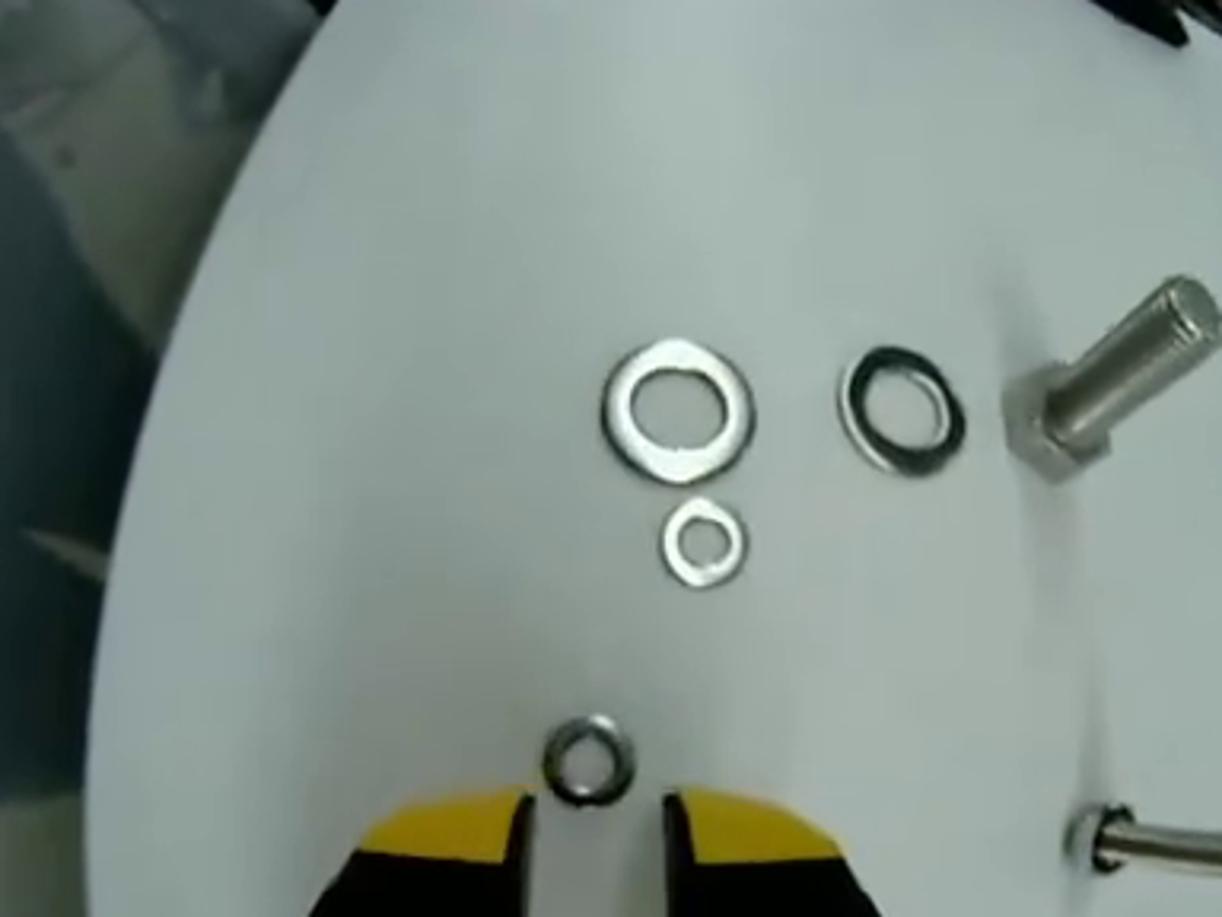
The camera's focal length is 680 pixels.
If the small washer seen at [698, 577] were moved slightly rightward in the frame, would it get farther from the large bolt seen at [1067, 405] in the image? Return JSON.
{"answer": "no"}
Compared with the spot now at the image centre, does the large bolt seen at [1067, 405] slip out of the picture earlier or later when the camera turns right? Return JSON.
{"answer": "later"}
